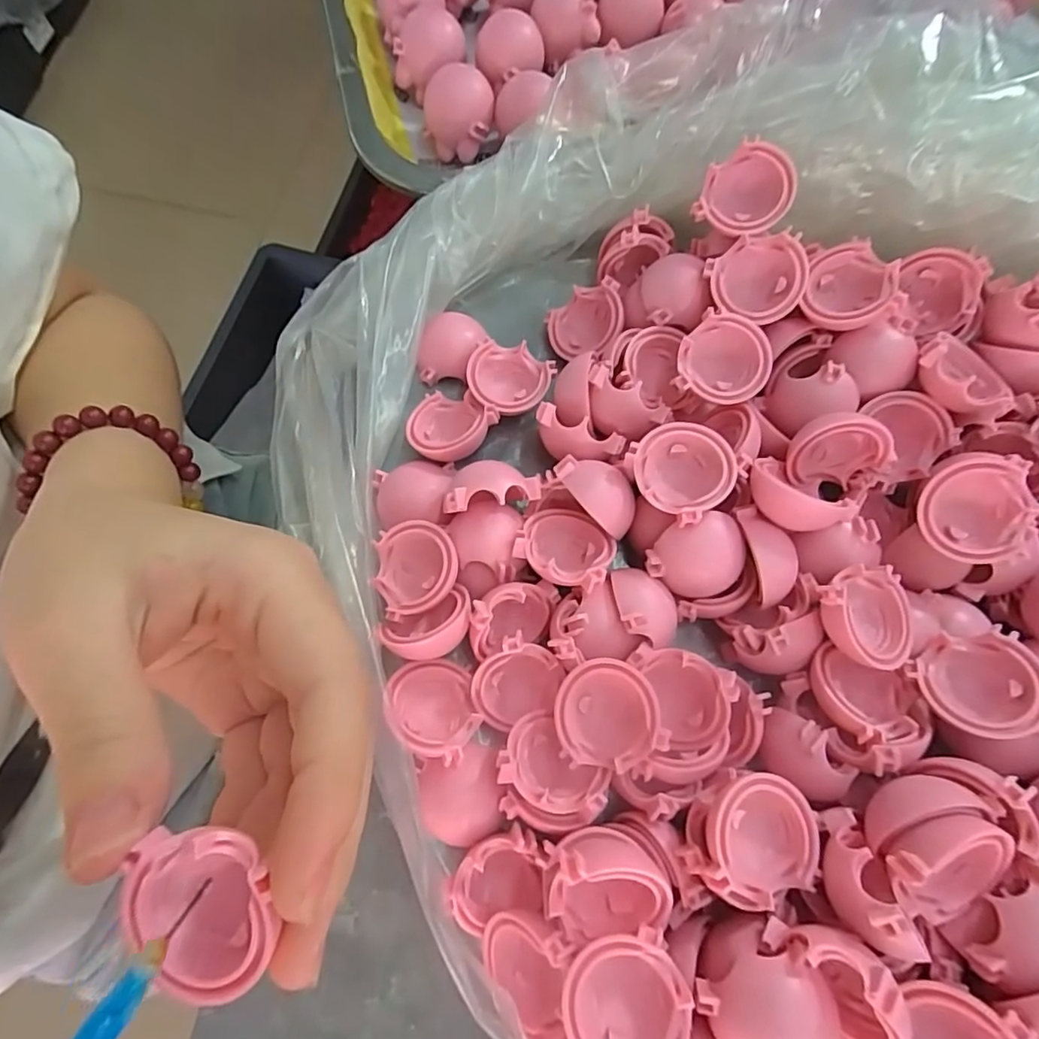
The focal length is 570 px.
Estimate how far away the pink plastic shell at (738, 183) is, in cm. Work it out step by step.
Edge pixels: (772, 144), (725, 235)
Actual span ≈ 3.5 cm
Apparent span = sqrt((772 - 725)^2 + (235 - 144)^2) = 102 px
Distance from the camera = focal length * actual span / apparent span = 570 * 3.5 / 102 = 19.6 cm
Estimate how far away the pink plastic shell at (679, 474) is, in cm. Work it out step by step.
Edge pixels: (632, 469), (738, 469)
Actual span ≈ 3.3 cm
Apparent span = 738 - 632 = 106 px
Distance from the camera = focal length * actual span / apparent span = 570 * 3.3 / 106 = 17.7 cm
